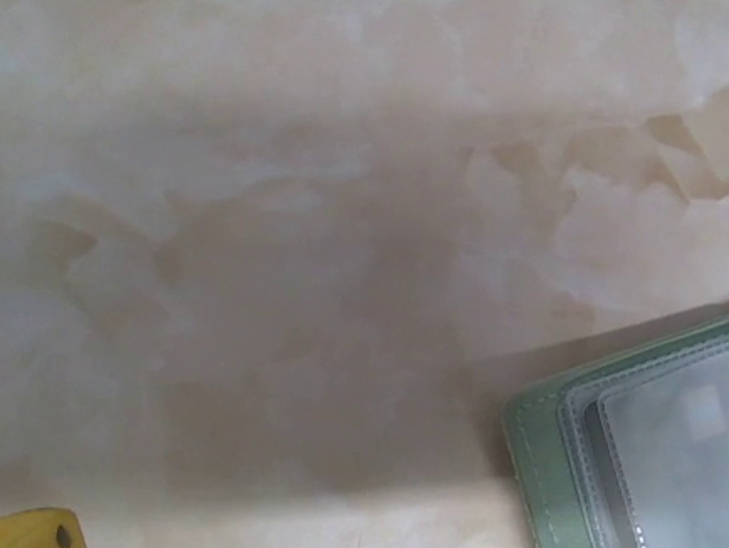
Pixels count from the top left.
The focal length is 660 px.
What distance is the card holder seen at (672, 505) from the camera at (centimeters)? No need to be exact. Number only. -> 14
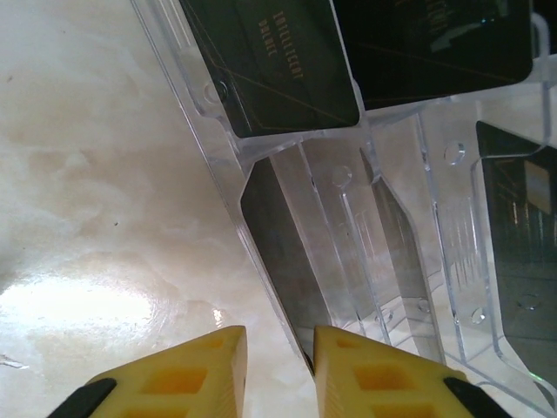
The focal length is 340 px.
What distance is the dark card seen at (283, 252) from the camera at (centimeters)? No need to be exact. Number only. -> 13
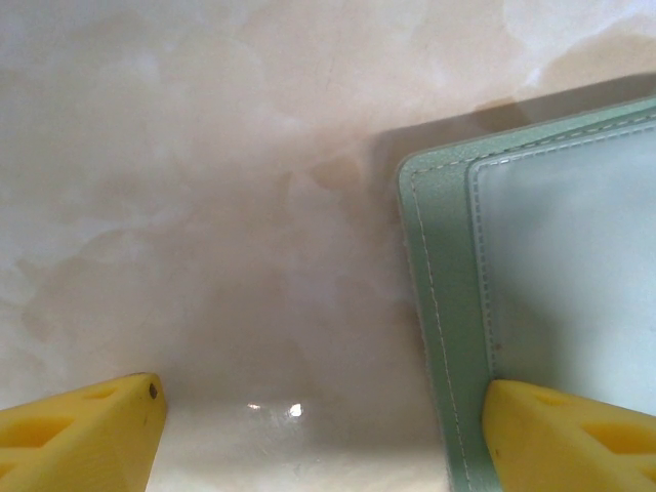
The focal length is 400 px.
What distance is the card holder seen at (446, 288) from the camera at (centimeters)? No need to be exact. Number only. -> 9
